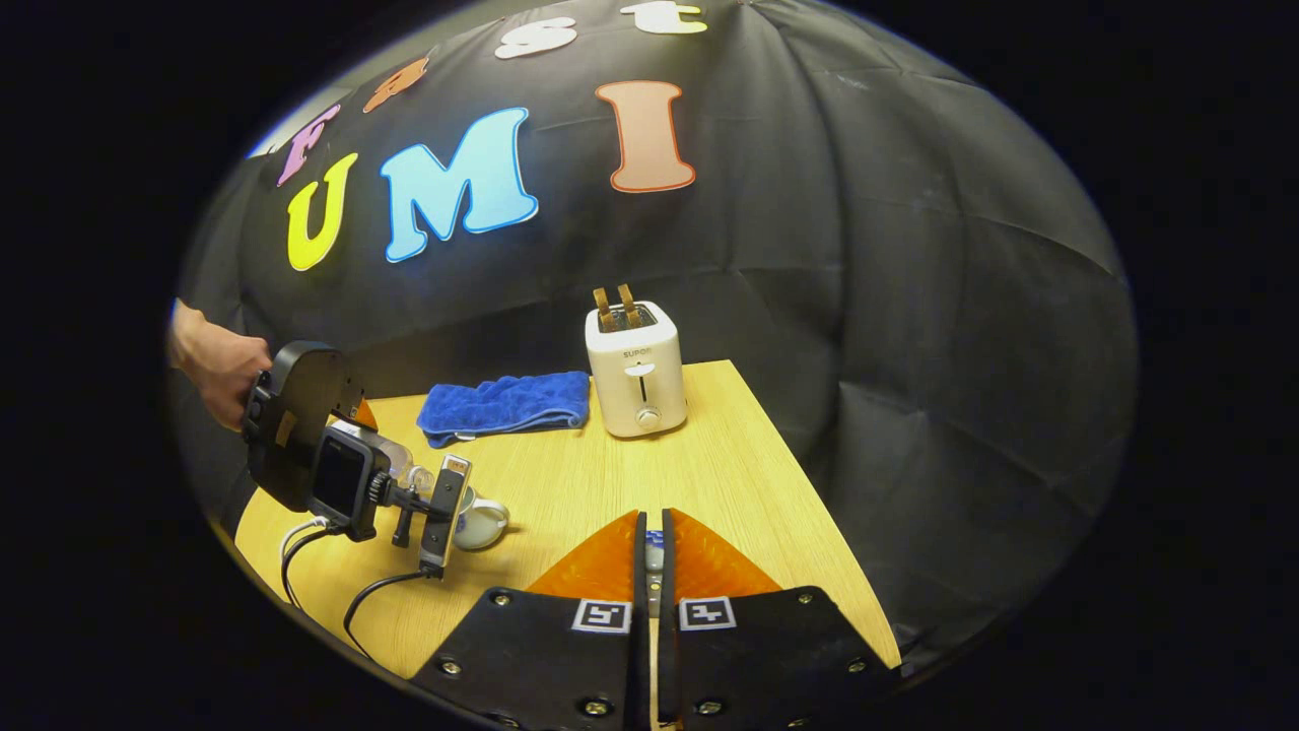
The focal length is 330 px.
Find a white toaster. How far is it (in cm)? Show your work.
Pixel: (633, 353)
Endpoints: (593, 377), (680, 360)
Size in pixels = sqrt((680 - 593)^2 + (377 - 360)^2) = 89 px
Actual size: about 11.5 cm
Distance from the camera = focal length * actual size / size in pixels = 330 * 11.5 / 89 = 42.6 cm
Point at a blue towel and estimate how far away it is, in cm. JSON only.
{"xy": [534, 402], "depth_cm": 51.5}
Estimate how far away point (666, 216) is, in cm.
53.7
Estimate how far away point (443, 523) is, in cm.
17.1
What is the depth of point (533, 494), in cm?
36.3
